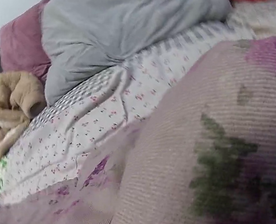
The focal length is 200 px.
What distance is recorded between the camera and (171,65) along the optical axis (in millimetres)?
455

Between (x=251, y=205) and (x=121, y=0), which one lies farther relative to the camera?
(x=121, y=0)

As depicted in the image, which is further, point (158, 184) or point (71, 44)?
point (71, 44)

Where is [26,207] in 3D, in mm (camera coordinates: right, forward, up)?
(-253, 350, -192)

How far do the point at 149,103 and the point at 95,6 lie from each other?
20.34 inches

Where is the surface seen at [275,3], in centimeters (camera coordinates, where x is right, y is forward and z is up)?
(44.4, 49.7, 40.3)

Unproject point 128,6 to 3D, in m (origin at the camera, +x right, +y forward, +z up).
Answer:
(-0.047, 0.663, 0.387)

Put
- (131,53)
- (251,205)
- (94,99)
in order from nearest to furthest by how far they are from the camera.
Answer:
(251,205) < (94,99) < (131,53)

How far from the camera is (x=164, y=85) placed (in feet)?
1.409

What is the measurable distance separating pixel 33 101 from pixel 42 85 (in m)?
0.098

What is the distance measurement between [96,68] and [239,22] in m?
0.489

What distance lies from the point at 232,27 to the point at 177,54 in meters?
0.206

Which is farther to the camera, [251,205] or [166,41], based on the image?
[166,41]

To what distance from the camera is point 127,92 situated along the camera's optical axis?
1.527 feet

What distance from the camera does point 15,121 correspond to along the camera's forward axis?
31.41 inches

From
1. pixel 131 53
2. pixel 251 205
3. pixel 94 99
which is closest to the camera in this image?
pixel 251 205

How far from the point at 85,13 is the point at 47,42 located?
0.654ft

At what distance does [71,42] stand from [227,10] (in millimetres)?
571

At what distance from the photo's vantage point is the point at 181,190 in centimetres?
4.5

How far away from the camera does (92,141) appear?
1.365 feet

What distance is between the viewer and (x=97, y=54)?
668 millimetres

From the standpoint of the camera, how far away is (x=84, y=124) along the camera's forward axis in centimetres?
45.6

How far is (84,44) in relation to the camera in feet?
2.222
